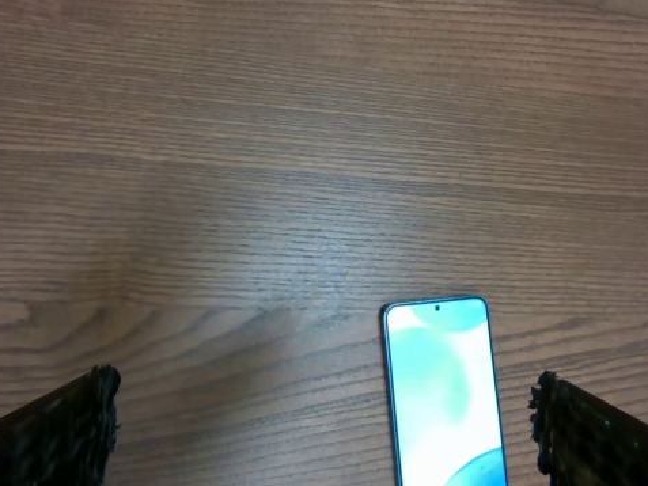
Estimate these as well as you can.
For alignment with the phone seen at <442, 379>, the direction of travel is right.
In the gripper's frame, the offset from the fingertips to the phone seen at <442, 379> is 7.3 cm to the right, 13.4 cm down and 14.7 cm forward.
